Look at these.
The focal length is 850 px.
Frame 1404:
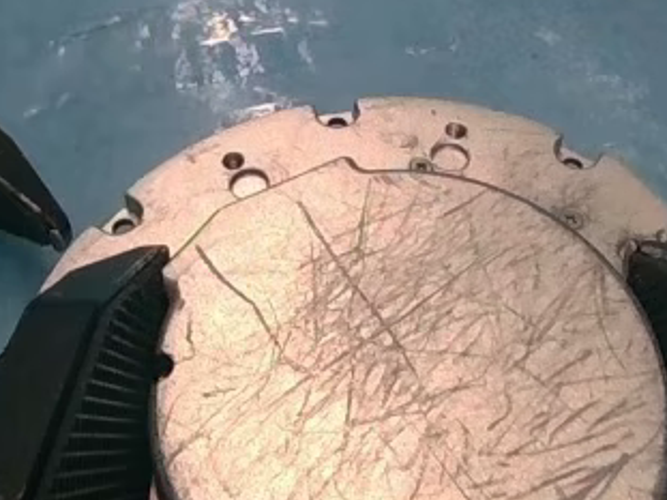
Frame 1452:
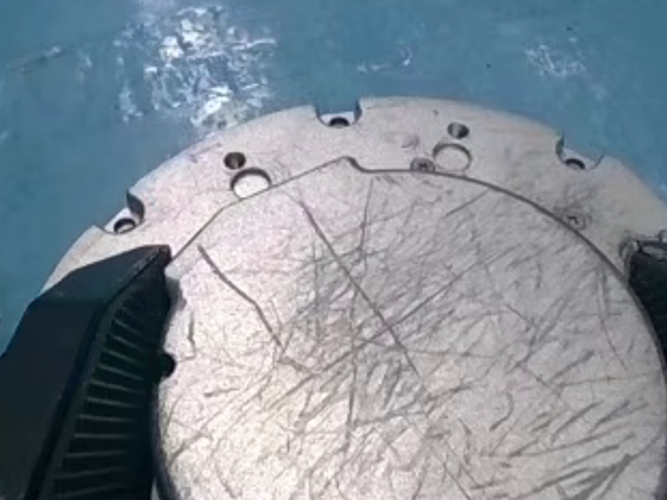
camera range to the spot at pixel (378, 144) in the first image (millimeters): 112
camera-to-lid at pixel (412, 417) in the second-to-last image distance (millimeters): 86
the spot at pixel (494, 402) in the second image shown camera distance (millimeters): 86
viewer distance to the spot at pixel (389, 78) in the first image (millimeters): 185
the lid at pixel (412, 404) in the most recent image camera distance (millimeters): 86
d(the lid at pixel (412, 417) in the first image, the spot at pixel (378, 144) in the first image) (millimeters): 40
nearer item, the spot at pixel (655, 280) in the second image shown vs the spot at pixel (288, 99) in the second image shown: spot at pixel (655, 280) in the second image shown
